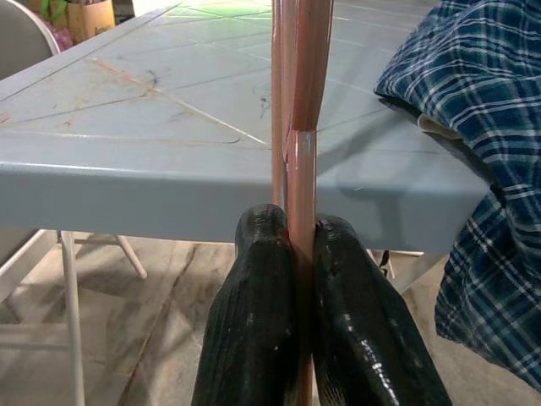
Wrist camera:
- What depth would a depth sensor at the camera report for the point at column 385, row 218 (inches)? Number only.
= 6.4
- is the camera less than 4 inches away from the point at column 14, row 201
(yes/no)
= no
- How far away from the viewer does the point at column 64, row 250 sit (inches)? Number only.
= 27.0
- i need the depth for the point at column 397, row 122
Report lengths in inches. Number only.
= 8.1
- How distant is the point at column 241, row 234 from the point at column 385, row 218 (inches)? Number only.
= 4.0
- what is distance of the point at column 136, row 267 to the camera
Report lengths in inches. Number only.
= 41.3
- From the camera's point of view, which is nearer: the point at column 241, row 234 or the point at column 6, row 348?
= point at column 241, row 234
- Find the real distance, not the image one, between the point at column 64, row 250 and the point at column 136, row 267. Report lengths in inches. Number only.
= 14.8
